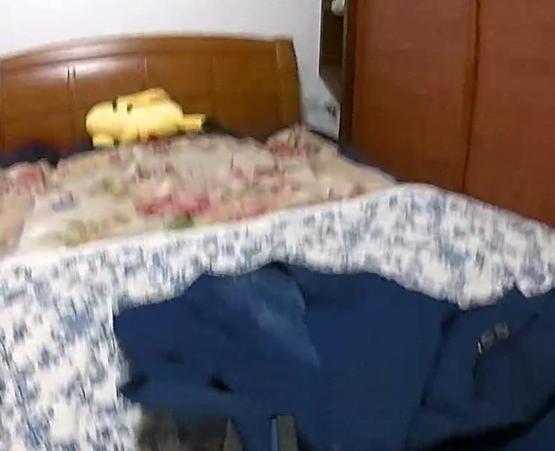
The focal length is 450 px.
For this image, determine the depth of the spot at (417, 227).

0.95 metres.

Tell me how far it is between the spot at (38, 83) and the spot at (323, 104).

1.35 metres.

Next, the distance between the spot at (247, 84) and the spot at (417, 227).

1.33 metres.

